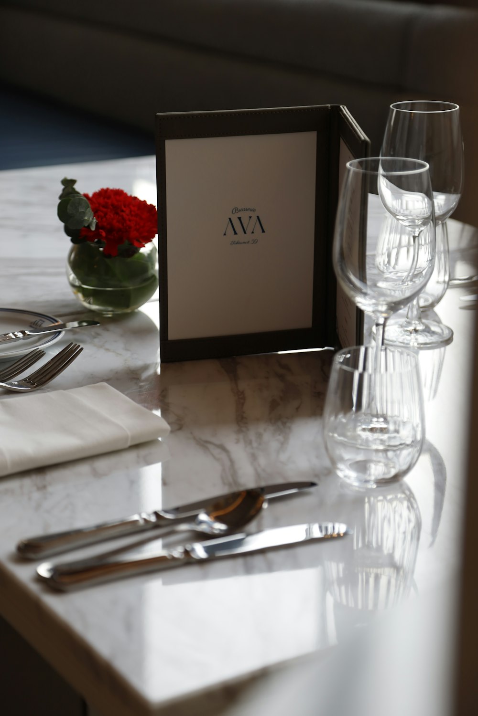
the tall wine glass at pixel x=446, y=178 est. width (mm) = 89
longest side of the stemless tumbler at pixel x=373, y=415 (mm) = 104
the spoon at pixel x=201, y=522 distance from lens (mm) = 945
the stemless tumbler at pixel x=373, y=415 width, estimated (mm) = 73
